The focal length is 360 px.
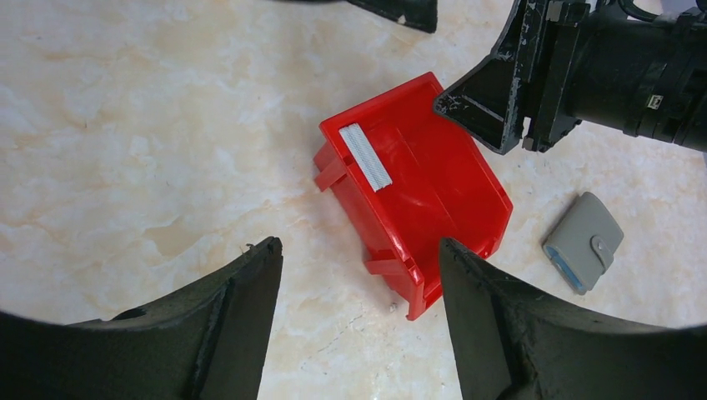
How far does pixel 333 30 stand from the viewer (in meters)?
0.377

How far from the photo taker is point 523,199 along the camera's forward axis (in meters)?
0.425

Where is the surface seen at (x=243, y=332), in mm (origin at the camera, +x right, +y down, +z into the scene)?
(-33, 38, 102)

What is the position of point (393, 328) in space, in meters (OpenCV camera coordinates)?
(0.032, 0.120, 0.336)

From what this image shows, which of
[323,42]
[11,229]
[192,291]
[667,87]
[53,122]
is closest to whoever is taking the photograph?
[192,291]

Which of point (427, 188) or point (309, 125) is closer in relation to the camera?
point (309, 125)

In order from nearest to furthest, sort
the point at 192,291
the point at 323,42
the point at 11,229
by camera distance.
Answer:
the point at 192,291, the point at 11,229, the point at 323,42

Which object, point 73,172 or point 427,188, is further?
point 427,188

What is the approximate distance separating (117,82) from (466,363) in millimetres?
330

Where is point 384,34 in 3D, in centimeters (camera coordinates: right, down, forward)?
(2.8, -18.5, 40.0)

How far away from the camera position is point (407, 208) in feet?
1.191

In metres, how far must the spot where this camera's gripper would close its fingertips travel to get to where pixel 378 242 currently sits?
0.161

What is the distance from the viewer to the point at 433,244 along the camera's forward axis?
363 millimetres

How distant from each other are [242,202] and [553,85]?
245 mm

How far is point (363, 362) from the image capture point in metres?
0.319

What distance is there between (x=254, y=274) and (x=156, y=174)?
0.225m

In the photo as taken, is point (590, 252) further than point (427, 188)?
Yes

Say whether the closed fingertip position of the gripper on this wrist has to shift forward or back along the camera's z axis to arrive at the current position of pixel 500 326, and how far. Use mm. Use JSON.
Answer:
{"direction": "back", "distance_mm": 66}

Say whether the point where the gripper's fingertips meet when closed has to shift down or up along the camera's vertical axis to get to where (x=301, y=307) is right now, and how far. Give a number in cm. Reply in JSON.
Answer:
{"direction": "down", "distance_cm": 7.4}

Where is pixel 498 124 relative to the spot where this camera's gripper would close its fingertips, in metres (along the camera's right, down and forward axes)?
(0.096, -0.071, 0.097)

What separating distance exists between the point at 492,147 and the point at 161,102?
269 mm

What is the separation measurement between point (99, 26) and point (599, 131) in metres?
0.591

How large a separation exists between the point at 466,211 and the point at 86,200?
32.2 centimetres

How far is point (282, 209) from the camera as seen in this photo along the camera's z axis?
0.320 m

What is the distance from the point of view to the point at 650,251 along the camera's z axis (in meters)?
0.489

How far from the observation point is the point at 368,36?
1.285 feet

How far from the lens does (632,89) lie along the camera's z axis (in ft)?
0.599
